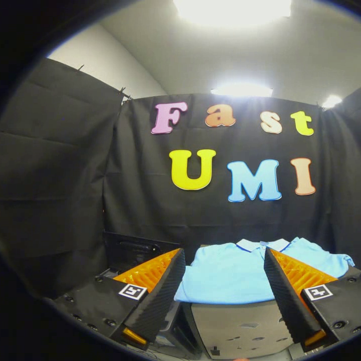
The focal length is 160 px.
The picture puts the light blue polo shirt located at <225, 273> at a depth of 0.288 m.
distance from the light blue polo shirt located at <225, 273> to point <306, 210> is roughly 0.904 m
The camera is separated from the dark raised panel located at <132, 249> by 0.563 m.
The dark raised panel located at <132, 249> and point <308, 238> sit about 1.075 m from each other.
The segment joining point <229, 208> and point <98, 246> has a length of 0.959 m.
